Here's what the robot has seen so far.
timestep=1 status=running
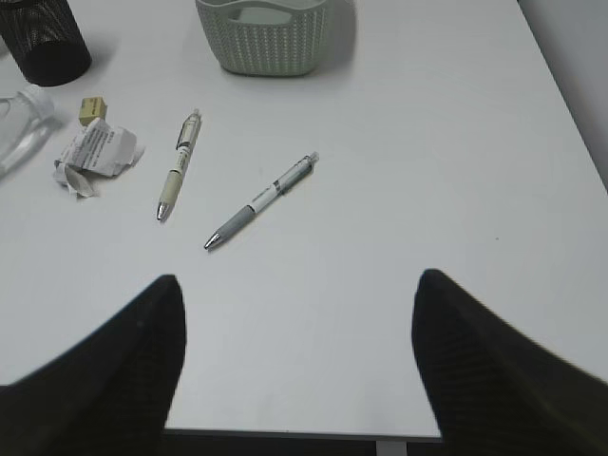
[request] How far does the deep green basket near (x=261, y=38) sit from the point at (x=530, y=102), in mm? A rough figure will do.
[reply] Roughly 291 mm.
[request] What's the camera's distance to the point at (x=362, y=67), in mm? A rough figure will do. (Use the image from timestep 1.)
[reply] Roughly 542 mm.
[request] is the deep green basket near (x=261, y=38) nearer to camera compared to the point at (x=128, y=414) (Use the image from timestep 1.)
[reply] No.
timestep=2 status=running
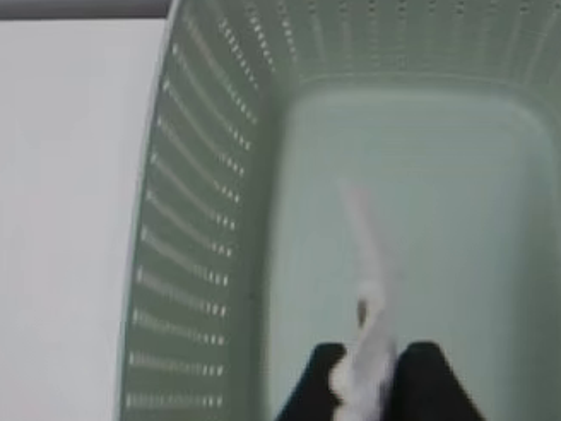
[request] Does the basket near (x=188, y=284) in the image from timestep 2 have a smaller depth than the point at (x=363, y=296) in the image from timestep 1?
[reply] Yes.
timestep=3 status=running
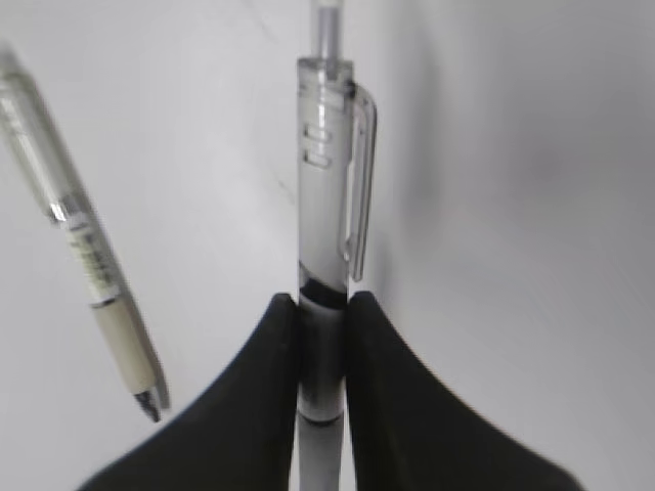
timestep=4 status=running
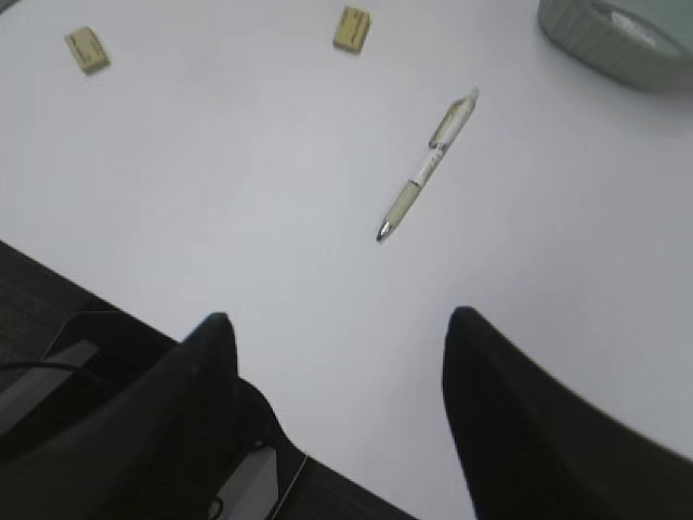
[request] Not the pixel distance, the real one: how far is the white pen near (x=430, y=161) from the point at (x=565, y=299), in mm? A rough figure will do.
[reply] Roughly 146 mm.
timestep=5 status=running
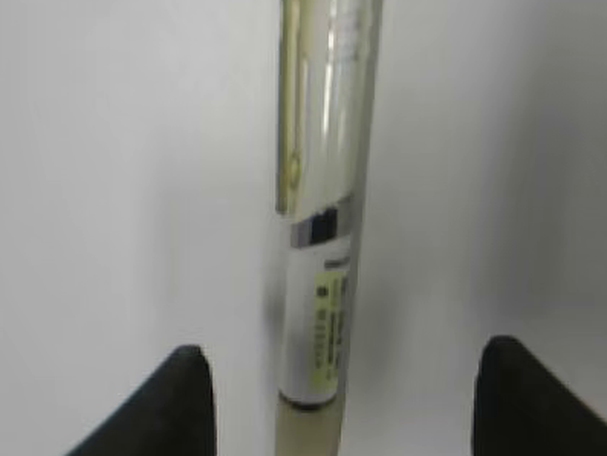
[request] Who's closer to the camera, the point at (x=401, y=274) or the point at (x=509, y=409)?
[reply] The point at (x=509, y=409).
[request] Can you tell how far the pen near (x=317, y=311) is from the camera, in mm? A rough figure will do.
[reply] Roughly 137 mm.
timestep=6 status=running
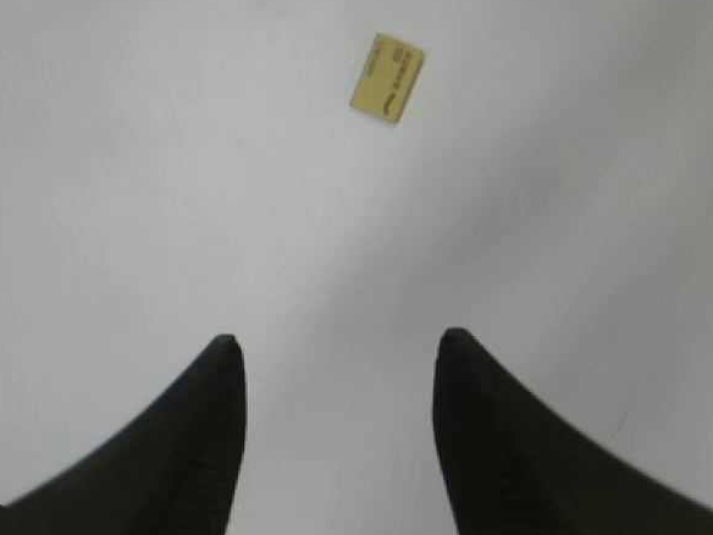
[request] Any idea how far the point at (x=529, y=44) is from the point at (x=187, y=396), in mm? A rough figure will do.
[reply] Roughly 219 mm.
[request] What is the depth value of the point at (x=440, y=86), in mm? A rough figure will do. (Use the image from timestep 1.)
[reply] Roughly 517 mm.
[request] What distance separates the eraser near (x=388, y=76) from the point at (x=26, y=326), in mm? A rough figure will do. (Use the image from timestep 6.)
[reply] Roughly 206 mm.
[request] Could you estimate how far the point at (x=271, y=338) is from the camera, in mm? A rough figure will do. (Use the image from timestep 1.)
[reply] Roughly 343 mm.
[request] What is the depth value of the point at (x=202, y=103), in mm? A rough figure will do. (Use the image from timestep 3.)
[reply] Roughly 170 mm.
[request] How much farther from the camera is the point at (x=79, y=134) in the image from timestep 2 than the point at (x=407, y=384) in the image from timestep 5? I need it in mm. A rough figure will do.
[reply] 186 mm.
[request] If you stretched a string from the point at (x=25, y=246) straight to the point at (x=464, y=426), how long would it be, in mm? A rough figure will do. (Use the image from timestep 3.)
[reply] Roughly 183 mm.
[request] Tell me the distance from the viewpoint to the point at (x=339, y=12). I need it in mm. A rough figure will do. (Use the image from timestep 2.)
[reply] Roughly 302 mm.
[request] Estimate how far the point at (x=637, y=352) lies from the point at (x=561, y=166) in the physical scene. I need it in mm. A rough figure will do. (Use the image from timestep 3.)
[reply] Roughly 75 mm.
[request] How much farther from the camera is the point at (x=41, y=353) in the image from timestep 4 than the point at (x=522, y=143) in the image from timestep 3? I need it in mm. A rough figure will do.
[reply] 872 mm.
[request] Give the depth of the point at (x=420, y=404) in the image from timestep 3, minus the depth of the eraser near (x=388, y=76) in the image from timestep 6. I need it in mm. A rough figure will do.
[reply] -170 mm.
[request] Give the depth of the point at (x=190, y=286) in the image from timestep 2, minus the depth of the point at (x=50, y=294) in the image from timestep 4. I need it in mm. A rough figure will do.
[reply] -764 mm.
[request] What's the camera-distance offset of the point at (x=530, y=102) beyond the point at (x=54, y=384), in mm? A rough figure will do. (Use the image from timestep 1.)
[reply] Roughly 425 mm.
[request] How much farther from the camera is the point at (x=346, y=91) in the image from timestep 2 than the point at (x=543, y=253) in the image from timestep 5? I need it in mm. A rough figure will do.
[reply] 195 mm.
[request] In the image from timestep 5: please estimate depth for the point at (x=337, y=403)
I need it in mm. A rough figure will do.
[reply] Roughly 143 mm.
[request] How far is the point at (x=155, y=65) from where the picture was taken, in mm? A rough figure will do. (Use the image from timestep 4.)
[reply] Roughly 425 mm.
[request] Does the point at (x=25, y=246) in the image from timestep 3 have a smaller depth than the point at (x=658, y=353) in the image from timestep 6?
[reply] Yes.
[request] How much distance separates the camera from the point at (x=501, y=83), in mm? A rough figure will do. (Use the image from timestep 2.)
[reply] Roughly 318 mm.
